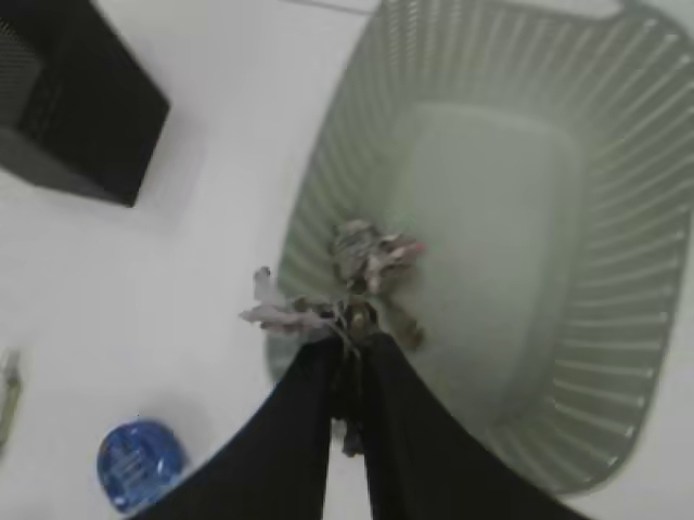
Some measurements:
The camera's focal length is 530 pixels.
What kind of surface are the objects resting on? They are resting on a plain white surface.
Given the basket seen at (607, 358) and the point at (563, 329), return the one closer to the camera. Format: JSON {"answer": "basket seen at (607, 358)"}
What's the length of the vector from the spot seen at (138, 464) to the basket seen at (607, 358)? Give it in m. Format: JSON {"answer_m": 0.235}
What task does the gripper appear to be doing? It seems to be putting a crumpled item into a container or taking it out.
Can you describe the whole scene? A dark gripper reaches in from the bottom edge, over the side of a pale green, ribbed container with some crumpled greyish material at it. To the left, on a white surface, are a black boxy object, a round blue object and part of a thin yellowish-green item. The picture is rather blurry.
